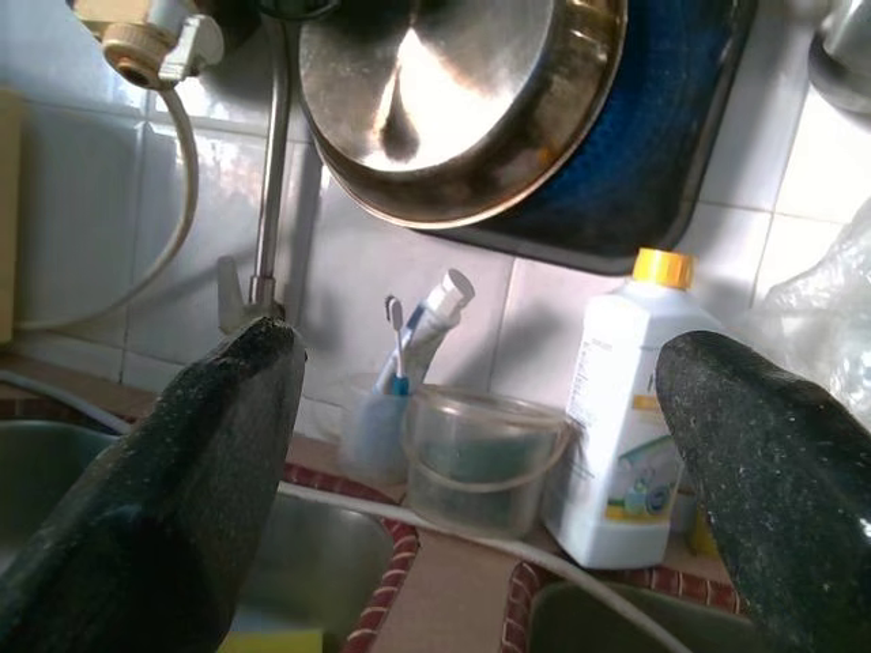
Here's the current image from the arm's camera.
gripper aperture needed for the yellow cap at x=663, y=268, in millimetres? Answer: 22 millimetres
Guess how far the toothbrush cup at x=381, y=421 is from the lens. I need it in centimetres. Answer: 43.5 centimetres
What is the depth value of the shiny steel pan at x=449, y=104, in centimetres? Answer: 38.1 centimetres
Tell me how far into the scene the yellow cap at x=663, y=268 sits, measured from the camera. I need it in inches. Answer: 14.7 inches
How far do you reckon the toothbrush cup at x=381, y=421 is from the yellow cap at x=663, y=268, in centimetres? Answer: 23.7 centimetres
